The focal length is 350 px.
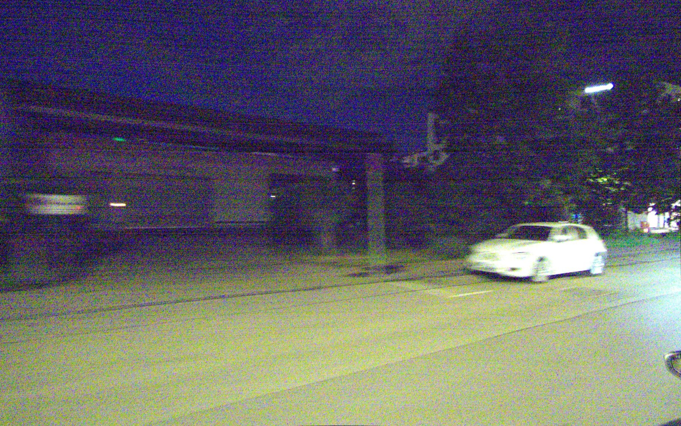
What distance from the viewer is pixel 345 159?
87.0 ft

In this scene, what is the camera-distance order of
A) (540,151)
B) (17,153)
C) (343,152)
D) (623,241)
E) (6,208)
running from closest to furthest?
(6,208), (17,153), (540,151), (623,241), (343,152)

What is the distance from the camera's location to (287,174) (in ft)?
75.0

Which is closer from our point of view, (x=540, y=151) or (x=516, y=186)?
(x=516, y=186)

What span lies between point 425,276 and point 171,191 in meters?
14.6

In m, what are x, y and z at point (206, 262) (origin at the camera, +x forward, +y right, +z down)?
(9.17, -3.58, 1.18)

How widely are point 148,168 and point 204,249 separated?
832cm

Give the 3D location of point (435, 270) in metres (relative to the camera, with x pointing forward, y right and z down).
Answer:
(9.23, 2.44, 1.40)

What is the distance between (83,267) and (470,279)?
883cm

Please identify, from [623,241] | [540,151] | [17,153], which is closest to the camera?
[17,153]

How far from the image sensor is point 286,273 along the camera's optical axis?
26.7 ft

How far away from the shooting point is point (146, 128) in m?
16.1

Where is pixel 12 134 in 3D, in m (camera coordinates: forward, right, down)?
(11.65, -11.02, -2.59)

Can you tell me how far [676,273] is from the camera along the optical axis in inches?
361

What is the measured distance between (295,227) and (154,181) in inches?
354

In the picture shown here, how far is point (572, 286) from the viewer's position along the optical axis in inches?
292

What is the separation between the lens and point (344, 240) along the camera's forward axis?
45.0ft

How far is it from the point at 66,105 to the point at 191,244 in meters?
6.51

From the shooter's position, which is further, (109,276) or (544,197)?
(544,197)

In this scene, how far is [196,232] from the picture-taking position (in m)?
15.1

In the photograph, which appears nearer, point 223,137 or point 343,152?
point 223,137

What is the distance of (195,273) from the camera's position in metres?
7.82

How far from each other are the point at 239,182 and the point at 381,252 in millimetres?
10814
